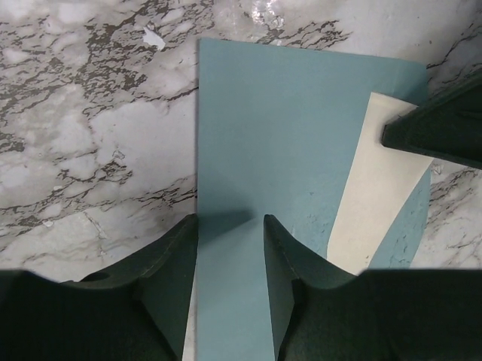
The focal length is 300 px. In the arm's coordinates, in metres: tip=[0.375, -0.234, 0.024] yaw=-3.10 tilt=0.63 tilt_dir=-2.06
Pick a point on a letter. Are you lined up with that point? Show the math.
Letter: at (369, 203)
Going straight down, the gripper lands at: (224, 214)
Gap right in the image ≈ 0.095 m
Gap up in the image ≈ -0.007 m (measured parallel to the ground, though from here the point appears above the landing spot)
Image right, in the arm's axes = (cos(yaw), sin(yaw)) = (cos(-3.10), sin(-3.10)) = (-0.999, -0.042)
Image up, in the arm's axes = (-sin(yaw), cos(yaw)) = (0.042, -0.999)
Move = gap right × image right + gap up × image up = 0.095 × (-0.999, -0.042) + (-0.007) × (0.042, -0.999) = (-0.095, 0.003) m
New position = tip + move = (0.375, -0.234) + (-0.095, 0.003) = (0.280, -0.231) m
Distance to move = √((-0.095)² + 0.003²) = 0.095 m
Lined up (within 0.02 m)? 0.095 ≥ 0.02, so no
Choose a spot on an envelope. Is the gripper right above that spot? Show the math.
Envelope: at (286, 135)
Going straight down, the gripper lands at: (224, 214)
Gap right in the image ≈ 0.033 m
Gap up in the image ≈ 0.041 m
Image right, in the arm's axes = (cos(yaw), sin(yaw)) = (cos(-3.10), sin(-3.10)) = (-0.999, -0.042)
Image up, in the arm's axes = (-sin(yaw), cos(yaw)) = (0.042, -0.999)
Move = gap right × image right + gap up × image up = 0.033 × (-0.999, -0.042) + 0.041 × (0.042, -0.999) = (-0.031, -0.042) m
New position = tip + move = (0.375, -0.234) + (-0.031, -0.042) = (0.344, -0.276) m
Distance to move = √((-0.031)² + (-0.042)²) = 0.052 m
Lined up (within 0.02 m)? 0.052 ≥ 0.02, so no
